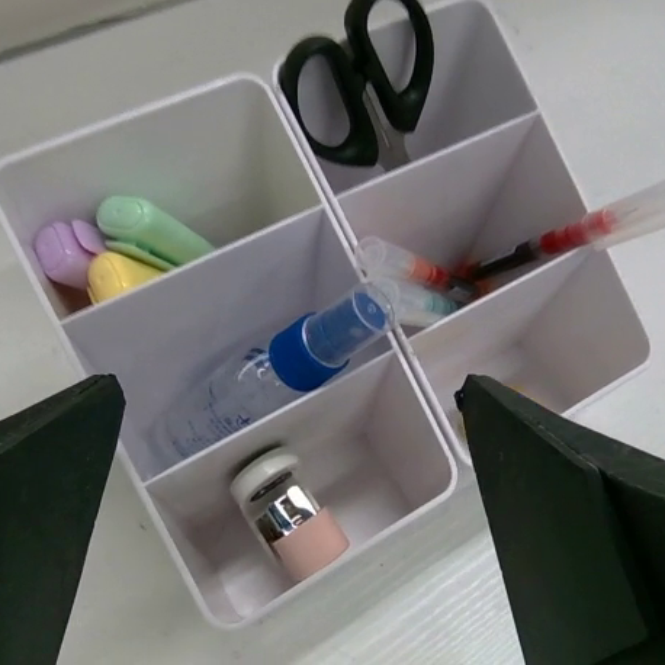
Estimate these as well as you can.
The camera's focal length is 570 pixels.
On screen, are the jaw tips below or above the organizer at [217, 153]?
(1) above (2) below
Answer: 2
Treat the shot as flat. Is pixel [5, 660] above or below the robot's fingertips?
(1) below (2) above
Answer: 1
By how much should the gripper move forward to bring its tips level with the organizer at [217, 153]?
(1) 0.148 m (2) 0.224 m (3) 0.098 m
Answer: 3
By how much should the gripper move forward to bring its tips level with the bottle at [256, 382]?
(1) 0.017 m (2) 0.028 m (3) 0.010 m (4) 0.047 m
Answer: 2
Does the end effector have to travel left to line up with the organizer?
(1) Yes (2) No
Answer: 1
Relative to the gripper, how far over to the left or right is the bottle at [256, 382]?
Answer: left 0.014 m
